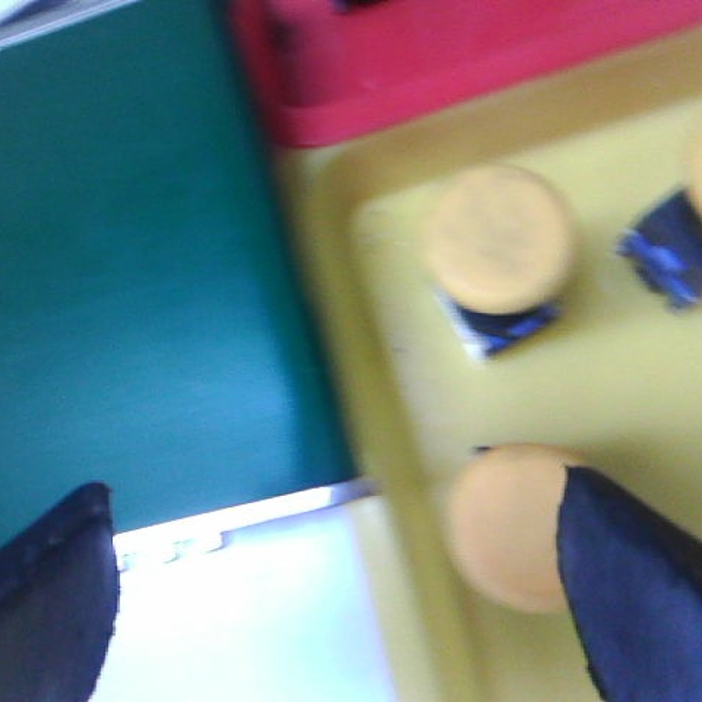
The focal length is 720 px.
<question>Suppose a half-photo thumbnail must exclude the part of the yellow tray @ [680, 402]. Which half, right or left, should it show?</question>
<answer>left</answer>
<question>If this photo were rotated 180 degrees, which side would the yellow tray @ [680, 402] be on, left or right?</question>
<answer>left</answer>
